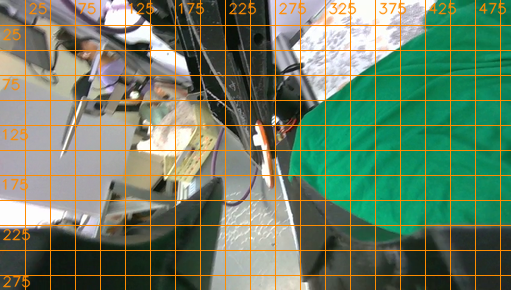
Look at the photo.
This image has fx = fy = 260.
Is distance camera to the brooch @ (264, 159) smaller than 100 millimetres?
No
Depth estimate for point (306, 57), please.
611 millimetres
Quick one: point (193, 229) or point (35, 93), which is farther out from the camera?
Point (35, 93)
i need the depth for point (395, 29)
437 millimetres
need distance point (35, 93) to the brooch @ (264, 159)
2678 millimetres
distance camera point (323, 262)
77 millimetres
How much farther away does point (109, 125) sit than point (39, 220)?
395 millimetres
